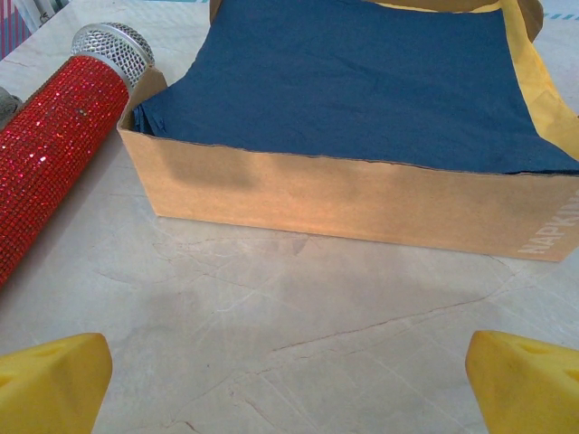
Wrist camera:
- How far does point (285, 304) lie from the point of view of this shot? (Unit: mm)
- 157 millimeters or so.
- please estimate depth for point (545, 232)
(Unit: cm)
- It's about 15.3 centimeters away.
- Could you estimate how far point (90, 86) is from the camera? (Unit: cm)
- The camera is 19.5 centimeters from point (90, 86).
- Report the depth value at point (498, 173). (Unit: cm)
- Approximately 13.1 centimeters.
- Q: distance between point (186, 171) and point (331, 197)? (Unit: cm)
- About 6.3 centimeters, straight-line.
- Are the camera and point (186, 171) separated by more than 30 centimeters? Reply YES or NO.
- NO
